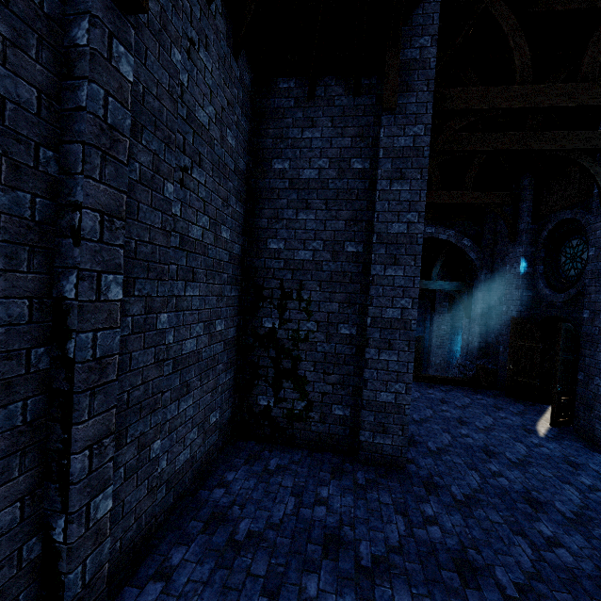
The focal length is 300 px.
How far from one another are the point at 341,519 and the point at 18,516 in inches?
136

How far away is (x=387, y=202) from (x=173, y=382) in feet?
14.5

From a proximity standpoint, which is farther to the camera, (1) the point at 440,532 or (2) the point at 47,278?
(1) the point at 440,532

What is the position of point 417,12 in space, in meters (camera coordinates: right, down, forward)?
(2.00, -4.92, 5.15)

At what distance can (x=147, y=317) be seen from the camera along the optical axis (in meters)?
3.23

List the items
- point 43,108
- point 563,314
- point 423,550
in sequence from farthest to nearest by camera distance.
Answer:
point 563,314
point 423,550
point 43,108

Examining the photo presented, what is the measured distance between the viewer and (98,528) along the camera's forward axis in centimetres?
267

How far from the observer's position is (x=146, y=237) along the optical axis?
313 centimetres

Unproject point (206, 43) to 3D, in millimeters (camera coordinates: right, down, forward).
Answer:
(-1260, -3447, 4046)

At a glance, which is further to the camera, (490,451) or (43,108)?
(490,451)

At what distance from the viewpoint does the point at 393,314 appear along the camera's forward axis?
5286 millimetres

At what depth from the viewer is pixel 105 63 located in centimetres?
242

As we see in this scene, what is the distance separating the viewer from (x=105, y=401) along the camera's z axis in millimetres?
2654

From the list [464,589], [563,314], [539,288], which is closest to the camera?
[464,589]

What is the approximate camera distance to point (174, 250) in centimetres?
364

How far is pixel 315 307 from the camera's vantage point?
580 centimetres

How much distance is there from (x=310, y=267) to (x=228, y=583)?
179 inches

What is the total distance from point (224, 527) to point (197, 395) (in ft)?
5.58

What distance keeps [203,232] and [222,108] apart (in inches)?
79.4

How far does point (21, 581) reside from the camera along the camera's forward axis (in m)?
2.30

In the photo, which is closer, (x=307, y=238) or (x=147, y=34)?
(x=147, y=34)

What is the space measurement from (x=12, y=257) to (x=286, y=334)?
4288mm

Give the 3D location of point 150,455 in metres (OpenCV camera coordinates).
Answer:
(-1.71, 1.77, 3.44)
